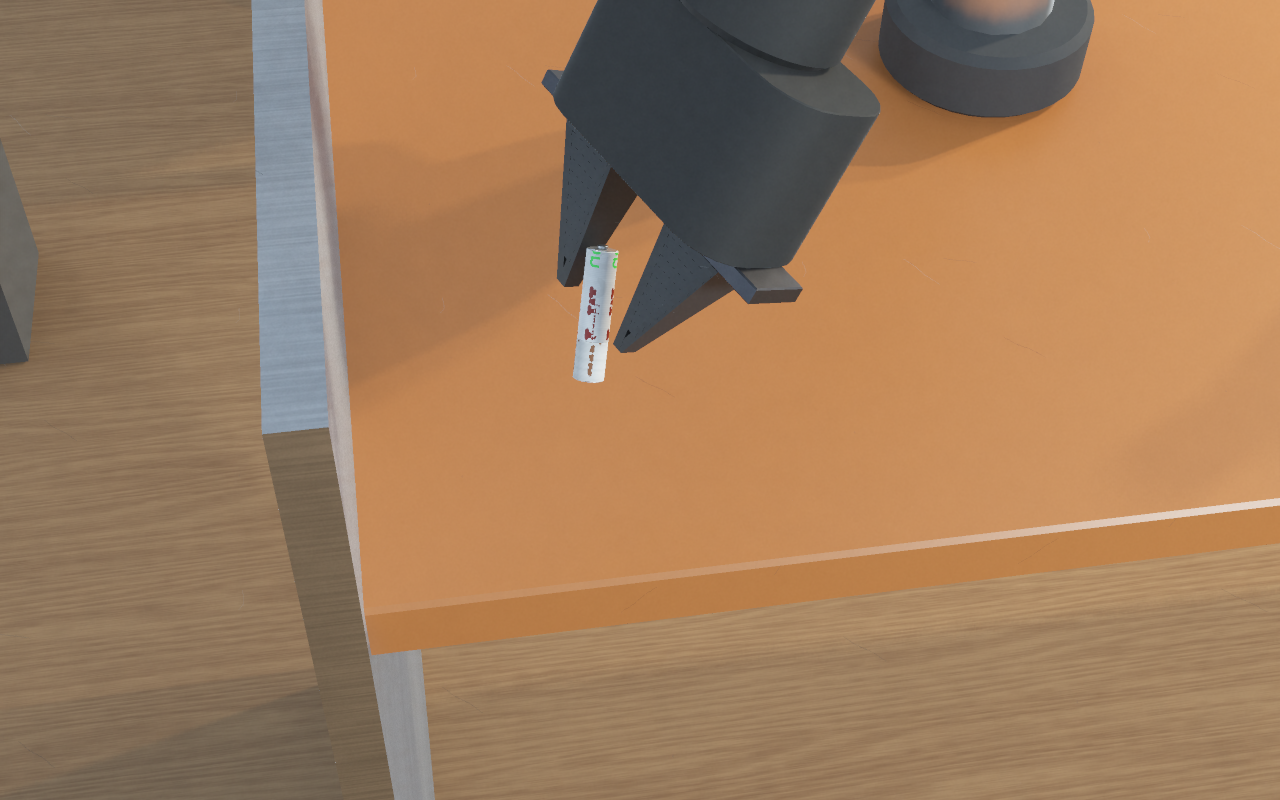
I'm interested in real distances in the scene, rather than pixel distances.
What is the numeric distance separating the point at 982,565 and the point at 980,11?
27.1cm

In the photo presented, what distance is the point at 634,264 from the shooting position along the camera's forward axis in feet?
2.411

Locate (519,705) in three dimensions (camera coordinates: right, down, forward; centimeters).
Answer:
(-10.8, 27.4, 154.2)

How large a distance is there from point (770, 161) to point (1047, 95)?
35.3 cm

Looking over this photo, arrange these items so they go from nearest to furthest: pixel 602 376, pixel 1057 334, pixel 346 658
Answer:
pixel 602 376
pixel 346 658
pixel 1057 334

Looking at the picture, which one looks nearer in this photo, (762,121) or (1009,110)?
(762,121)

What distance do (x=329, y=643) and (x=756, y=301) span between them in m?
0.210

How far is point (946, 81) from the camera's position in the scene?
0.791m

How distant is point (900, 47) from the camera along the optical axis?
0.801m

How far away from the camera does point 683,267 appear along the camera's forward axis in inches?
20.74

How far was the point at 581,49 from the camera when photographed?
20.92 inches

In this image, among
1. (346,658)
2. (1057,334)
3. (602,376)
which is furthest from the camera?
(1057,334)

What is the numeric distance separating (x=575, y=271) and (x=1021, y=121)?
12.48 inches

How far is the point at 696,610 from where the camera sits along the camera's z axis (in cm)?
64.9

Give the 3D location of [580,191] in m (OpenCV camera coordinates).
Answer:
(-0.019, -0.068, 0.559)

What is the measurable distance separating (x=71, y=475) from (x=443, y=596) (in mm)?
1187

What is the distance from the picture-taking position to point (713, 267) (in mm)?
516

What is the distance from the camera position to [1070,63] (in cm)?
79.2

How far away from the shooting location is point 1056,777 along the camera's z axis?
59.31 inches

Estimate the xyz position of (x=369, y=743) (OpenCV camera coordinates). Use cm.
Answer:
(-10.4, 13.2, 66.4)

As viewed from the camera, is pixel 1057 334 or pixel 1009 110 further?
pixel 1009 110

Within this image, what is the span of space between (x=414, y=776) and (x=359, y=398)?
0.376m

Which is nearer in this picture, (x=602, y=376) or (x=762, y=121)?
(x=762, y=121)
